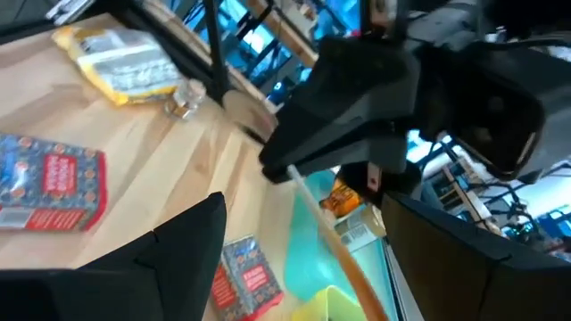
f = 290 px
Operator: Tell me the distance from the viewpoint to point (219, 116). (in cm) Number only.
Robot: 53.7
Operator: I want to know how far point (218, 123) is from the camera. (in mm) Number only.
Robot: 518
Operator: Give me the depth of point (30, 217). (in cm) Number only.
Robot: 21.5
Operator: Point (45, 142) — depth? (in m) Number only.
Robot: 0.236
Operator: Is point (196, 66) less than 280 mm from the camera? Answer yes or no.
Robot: no
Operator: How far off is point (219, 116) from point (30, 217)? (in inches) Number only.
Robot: 13.9
